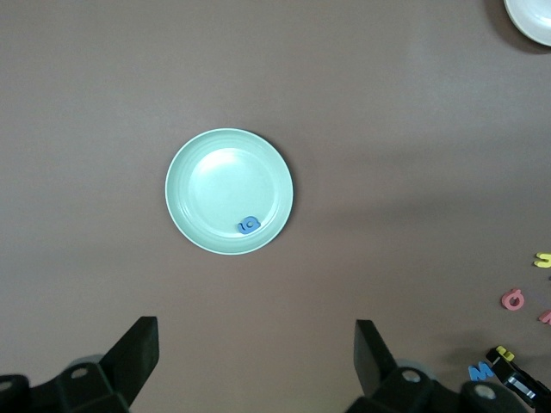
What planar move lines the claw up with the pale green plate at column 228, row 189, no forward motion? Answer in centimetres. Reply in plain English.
Along its own axes, the gripper should go toward the pale green plate by 7.0cm left and 6.2cm up.
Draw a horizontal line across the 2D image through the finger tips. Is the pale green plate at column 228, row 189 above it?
Yes.
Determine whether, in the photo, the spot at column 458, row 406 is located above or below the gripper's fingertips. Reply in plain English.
The spot at column 458, row 406 appears below the gripper's fingertips in the photo.
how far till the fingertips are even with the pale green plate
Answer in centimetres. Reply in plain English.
Ignoring sideways offset, the pale green plate is ahead of the fingertips along the gripper's axis by 38.1cm.
